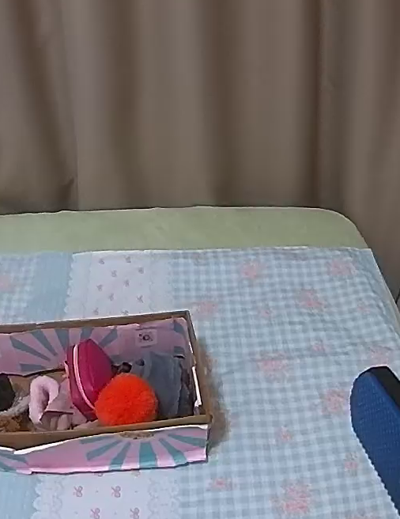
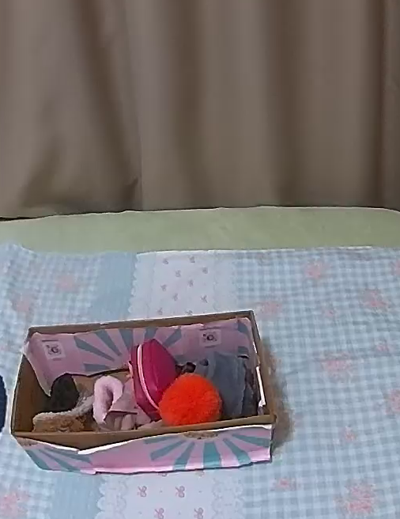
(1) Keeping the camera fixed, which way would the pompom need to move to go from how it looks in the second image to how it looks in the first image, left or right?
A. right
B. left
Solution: B
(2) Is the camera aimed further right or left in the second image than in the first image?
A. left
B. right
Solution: A
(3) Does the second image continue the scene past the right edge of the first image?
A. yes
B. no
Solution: B
